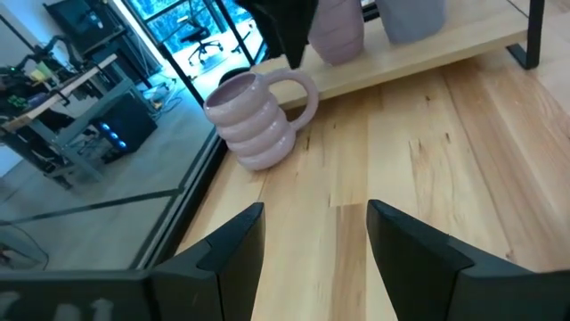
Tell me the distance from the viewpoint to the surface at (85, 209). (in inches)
I'd say 100.8 inches.
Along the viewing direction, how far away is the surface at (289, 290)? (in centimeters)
About 24.5 centimeters.
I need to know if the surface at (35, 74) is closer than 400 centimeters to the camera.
Yes.
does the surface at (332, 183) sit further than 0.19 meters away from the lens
Yes.
